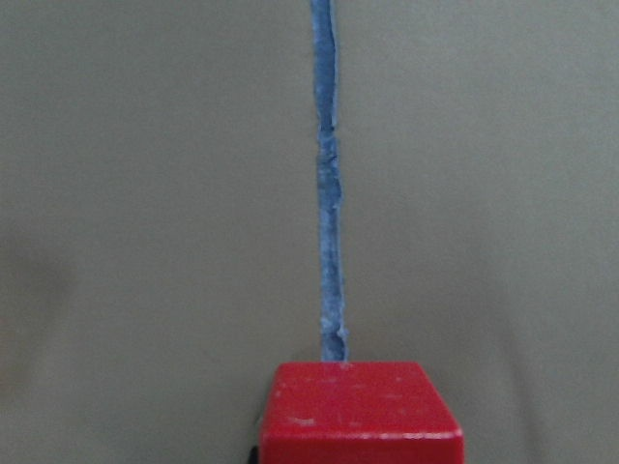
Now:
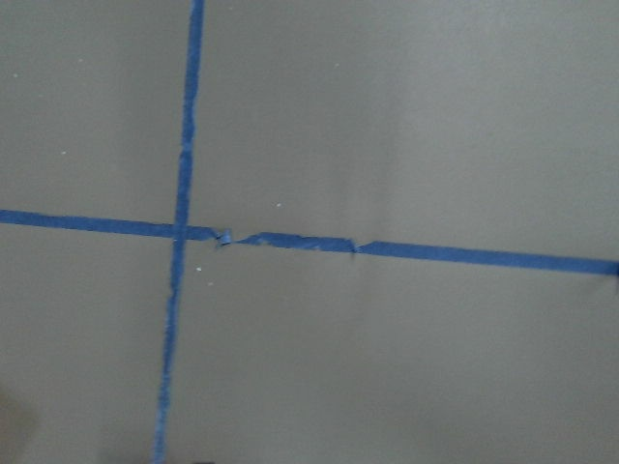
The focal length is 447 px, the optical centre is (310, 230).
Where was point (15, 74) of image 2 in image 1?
out of view
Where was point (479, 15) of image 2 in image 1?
out of view
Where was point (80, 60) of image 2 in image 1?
out of view
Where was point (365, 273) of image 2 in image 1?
out of view
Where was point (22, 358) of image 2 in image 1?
[18, 155]
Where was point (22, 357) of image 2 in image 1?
[18, 153]
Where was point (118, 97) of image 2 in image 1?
out of view
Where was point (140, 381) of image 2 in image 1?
[269, 164]
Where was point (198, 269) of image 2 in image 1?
out of view
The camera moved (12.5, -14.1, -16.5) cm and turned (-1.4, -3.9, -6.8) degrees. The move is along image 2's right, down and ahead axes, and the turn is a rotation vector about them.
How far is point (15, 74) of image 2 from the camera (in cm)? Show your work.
In image 1: out of view, so can't triangulate
Depth by eye ≈ 33.7 cm
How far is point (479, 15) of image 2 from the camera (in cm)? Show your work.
In image 1: out of view, so can't triangulate
Depth by eye ≈ 30.7 cm
